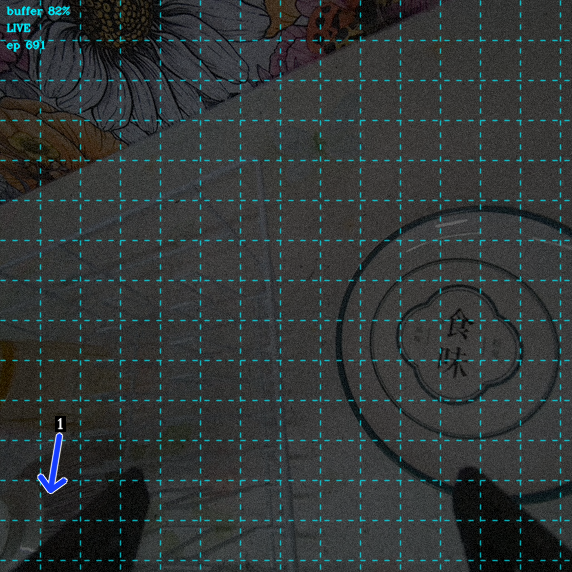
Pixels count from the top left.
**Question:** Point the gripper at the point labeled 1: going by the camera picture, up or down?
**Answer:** down

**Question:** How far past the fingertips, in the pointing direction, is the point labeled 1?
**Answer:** about 11.6 centimetres

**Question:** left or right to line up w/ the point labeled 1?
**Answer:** left

